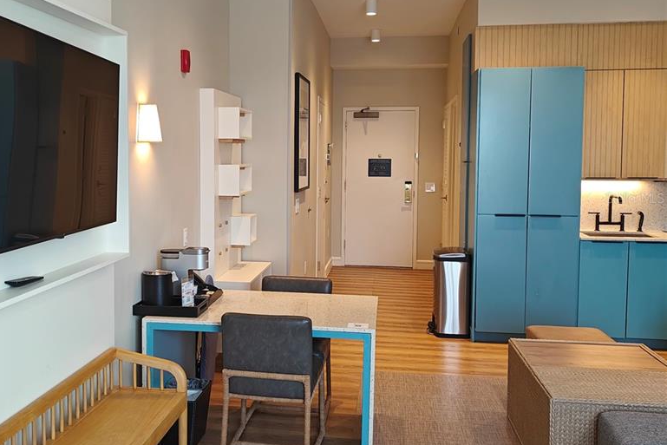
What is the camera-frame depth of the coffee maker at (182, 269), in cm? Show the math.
Edges: (158, 261), (209, 261)
Physical size across the view ≈ 31.3 cm
Size in pixels = 209 − 158 = 51 px
Focal length ≈ 720 px
Depth = focal length × physical size / size in pixels = 720 × 31.3 / 51 = 441.9 cm
